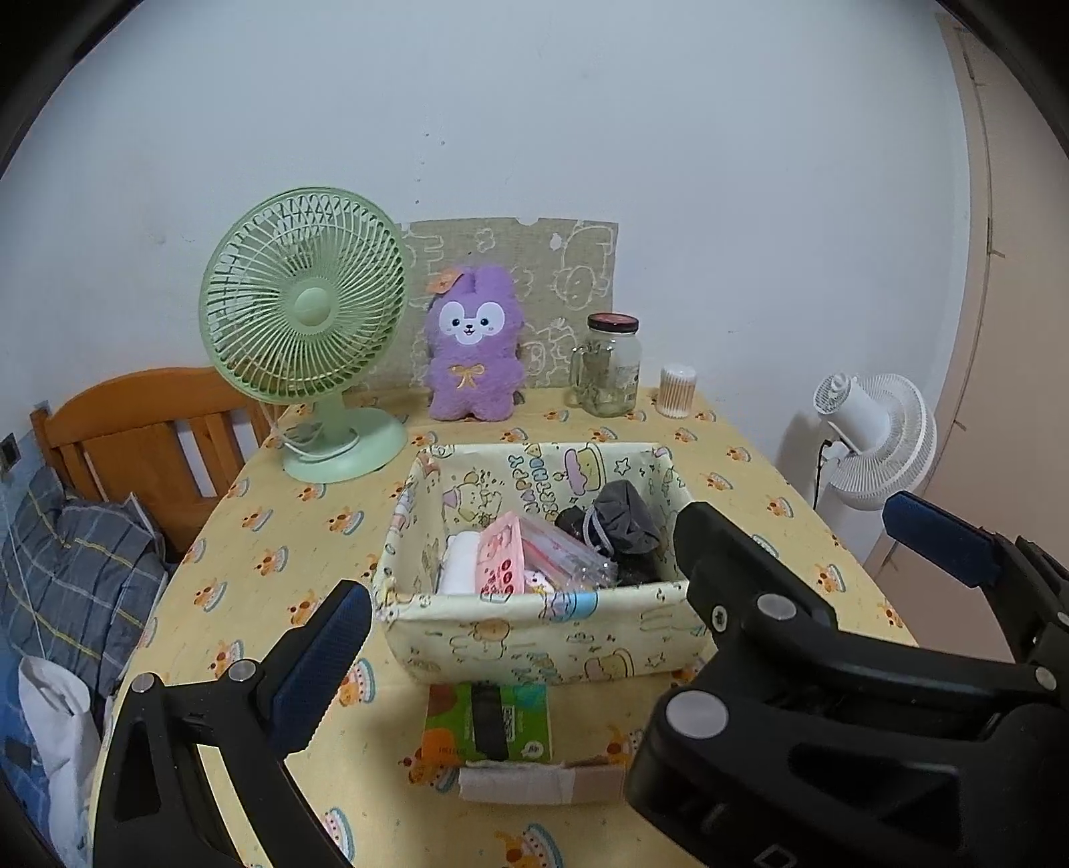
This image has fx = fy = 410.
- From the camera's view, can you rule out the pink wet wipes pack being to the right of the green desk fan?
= no
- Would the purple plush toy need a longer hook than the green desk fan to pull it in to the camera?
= yes
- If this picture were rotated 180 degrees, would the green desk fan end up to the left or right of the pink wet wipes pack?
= right
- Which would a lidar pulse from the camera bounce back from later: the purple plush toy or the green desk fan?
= the purple plush toy
